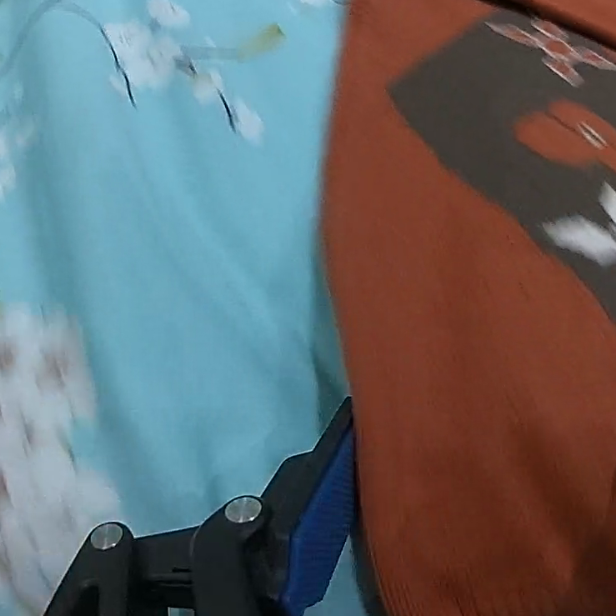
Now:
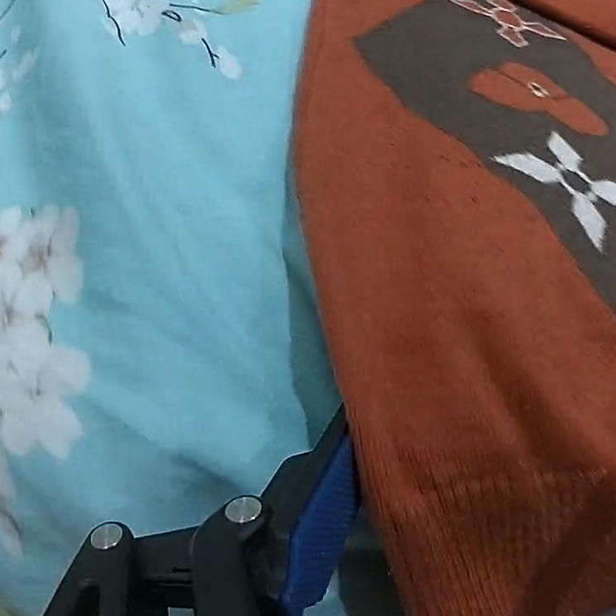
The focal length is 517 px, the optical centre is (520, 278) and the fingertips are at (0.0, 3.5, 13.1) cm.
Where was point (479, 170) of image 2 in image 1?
[528, 245]
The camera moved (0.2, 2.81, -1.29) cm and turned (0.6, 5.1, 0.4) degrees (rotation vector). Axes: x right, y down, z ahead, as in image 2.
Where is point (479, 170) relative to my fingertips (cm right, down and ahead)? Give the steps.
Match in image 1: (528, 245)
Lens distortion: small
Corrected for the turn = (528, 245) rotated by (-0.6, -5.1, -0.4) degrees = (482, 250)
Disparity in y = 250 − 170 = 80 px
Pixels from centre = 250 − 278 = -28 px
Depth = (focal length × move down − pixels from centre × move ahead) ÷ disparity = (517 × 2.81 − (-28) × (-1.29)) ÷ 80 = (1452.77 − 36.12) ÷ 80 = 1416.65 ÷ 80 = 17.7 cm
Right of the camera = (x − centre x) × depth ÷ focal length = (479 − 520) × 17.7 ÷ 517 = -1.4 cm
Down from the camera = (y − centre y) × depth ÷ focal length = (170 − 278) × 17.7 ÷ 517 = -3.7 cm
Offset = (right, down, depth) − fingertips = (-1.4, -3.7, 17.7) − (0.0, 3.5, 13.1) = (-1.4, -7.2, 4.6) cm
Between the fingers? no
